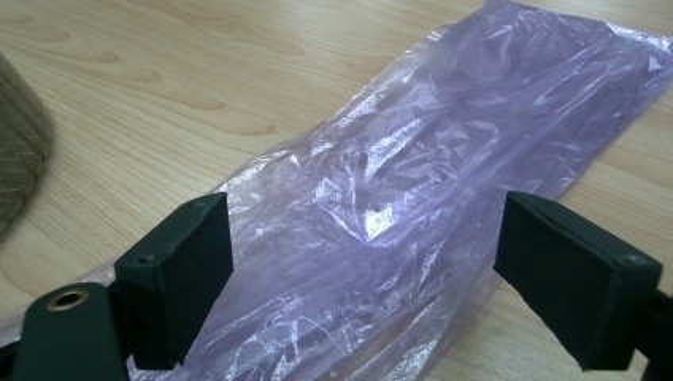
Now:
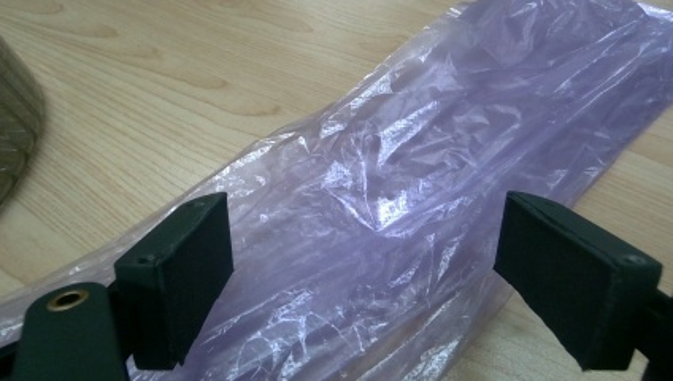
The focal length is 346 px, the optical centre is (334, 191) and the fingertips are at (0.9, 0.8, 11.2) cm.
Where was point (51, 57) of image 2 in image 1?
[57, 83]
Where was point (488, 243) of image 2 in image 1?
[466, 250]
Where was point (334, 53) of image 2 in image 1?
[324, 74]
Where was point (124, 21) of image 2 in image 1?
[126, 47]
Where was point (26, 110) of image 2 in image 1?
[34, 133]
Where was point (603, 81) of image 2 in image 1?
[575, 97]
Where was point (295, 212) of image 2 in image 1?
[288, 226]
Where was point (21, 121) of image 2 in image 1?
[30, 144]
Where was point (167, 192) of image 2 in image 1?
[168, 209]
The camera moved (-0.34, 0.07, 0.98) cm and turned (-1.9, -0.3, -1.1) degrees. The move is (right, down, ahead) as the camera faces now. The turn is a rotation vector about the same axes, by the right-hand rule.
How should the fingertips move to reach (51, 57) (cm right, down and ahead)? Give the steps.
Same point in image 1: (57, 83)
Lens distortion: small
Corrected for the turn = (57, 83) rotated by (1.9, 0.3, 1.1) degrees = (59, 65)
Shift in x = 59 - 51 = 8 px, too small to triangulate
Depth ≈ 18.6 cm
Right of the camera ≈ -15.4 cm
Down from the camera ≈ -7.3 cm
Offset = (right, down, depth) - fingertips = (-15.4, -7.3, 18.6) - (0.9, 0.8, 11.2) = (-16.3, -8.1, 7.4) cm
Would closing now pinch that exact spot? no
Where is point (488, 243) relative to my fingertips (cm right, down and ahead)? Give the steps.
Same point in image 1: (466, 250)
Lens distortion: small
Corrected for the turn = (466, 250) rotated by (1.9, 0.3, 1.1) degrees = (466, 241)
Shift in x = 466 - 488 = -22 px
Pixels from centre = 466 - 334 = 132 px
Depth = (focal length * move right - pixels from centre * move ahead) / shift = (346 * (-0.34) - 132 * 0.98) / (-22) = (-117.64 - 129.36) / (-22) = -247 / (-22) = 11.2 cm
Right of the camera = (x - centre x) * depth / focal length = (488 - 334) * 11.2 / 346 = 5.0 cm
Down from the camera = (y - centre y) * depth / focal length = (243 - 191) * 11.2 / 346 = 1.7 cm
Offset = (right, down, depth) - fingertips = (5.0, 1.7, 11.2) - (0.9, 0.8, 11.2) = (4.1, 0.9, 0.0) cm
Would closing now pinch that exact spot? maybe
